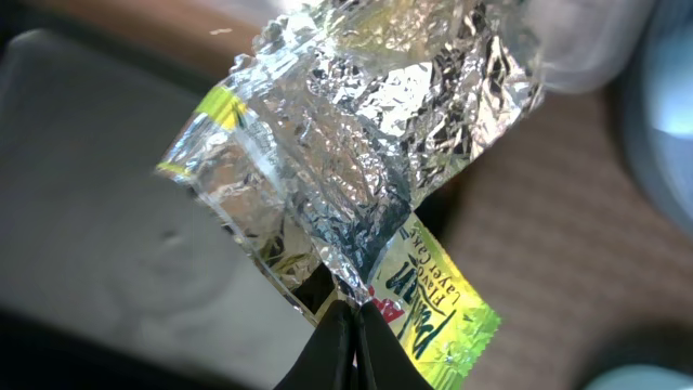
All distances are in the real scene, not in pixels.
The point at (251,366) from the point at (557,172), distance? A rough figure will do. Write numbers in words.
Twenty-two centimetres.
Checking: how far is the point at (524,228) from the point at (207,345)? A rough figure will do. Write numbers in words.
Twenty-one centimetres.
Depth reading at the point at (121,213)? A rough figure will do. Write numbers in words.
Twenty-one centimetres.
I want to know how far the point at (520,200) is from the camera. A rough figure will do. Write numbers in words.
Twenty-two centimetres.
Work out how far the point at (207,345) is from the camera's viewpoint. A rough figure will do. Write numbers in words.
Twenty-one centimetres.
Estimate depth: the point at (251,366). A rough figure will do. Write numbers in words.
Twenty-one centimetres.
